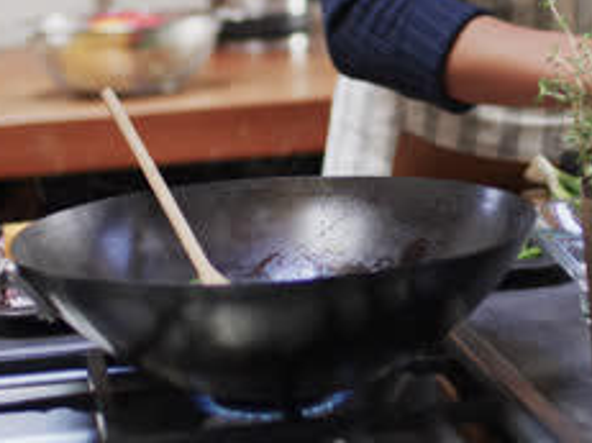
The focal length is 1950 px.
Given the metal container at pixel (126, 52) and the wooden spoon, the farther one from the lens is the metal container.
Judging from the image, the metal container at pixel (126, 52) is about 0.2 m long.
